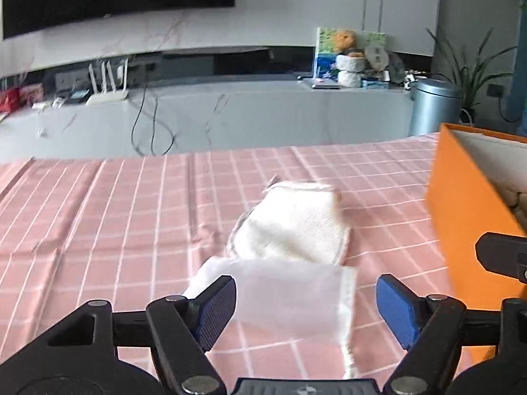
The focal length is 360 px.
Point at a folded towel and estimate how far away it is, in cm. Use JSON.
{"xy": [293, 223], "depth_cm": 39.3}
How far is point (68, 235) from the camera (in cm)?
36.5
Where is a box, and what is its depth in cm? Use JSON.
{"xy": [461, 213], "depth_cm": 33.8}
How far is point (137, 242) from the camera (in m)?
0.37
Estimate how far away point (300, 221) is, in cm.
39.5
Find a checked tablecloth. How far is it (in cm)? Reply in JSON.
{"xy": [67, 223], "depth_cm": 38.5}
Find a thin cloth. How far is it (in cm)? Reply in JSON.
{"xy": [290, 299], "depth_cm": 30.7}
